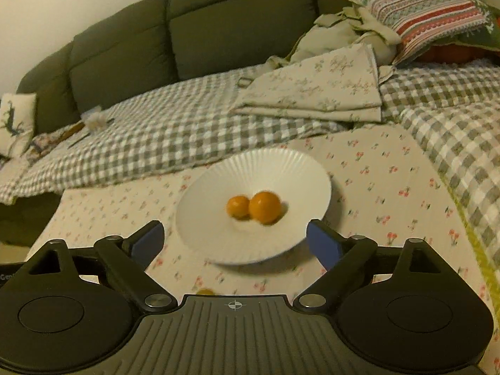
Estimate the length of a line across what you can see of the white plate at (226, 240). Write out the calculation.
Real size ~ 20.8 cm
Edges: (181, 239), (326, 172)
Size in the image = sqrt((326 - 181)**2 + (239 - 172)**2) = 160 px
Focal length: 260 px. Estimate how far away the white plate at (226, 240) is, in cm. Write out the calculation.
Distance from the camera = focal length * real size / size in the image = 260 * 20.8 / 160 = 33.8 cm
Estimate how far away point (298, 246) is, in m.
0.302
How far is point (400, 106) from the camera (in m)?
0.422
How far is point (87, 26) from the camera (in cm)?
113.7
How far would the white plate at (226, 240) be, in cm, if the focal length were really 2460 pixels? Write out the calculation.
Distance from the camera = focal length * real size / size in the image = 2460 * 20.8 / 160 = 319.8 cm
